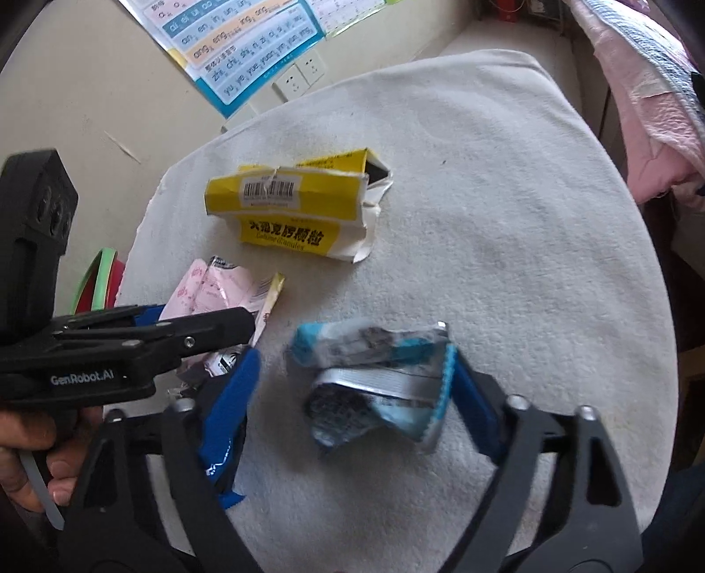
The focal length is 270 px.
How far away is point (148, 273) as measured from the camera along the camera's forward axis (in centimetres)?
25.2

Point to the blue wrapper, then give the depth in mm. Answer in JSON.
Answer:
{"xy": [373, 379], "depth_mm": 95}

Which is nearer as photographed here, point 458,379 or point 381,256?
point 458,379

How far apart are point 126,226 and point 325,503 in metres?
0.588

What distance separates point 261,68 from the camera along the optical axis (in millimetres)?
480

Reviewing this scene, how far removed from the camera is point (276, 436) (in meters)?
0.133

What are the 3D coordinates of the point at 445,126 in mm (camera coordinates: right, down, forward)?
(71, -115, 174)

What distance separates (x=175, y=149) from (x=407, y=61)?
976 mm

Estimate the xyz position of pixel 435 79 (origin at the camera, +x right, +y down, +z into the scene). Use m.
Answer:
(0.079, -0.187, 0.198)

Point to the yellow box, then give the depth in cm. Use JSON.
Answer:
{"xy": [300, 206], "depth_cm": 14.3}

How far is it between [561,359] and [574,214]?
0.084 meters

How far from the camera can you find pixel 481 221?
138mm

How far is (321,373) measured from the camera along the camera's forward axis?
0.100 meters

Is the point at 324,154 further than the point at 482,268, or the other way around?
the point at 324,154

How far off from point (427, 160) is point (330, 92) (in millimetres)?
169

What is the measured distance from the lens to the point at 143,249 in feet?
0.921

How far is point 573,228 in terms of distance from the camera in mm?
114

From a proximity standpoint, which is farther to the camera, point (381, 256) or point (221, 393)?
point (381, 256)

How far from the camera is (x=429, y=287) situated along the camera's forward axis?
0.136 m
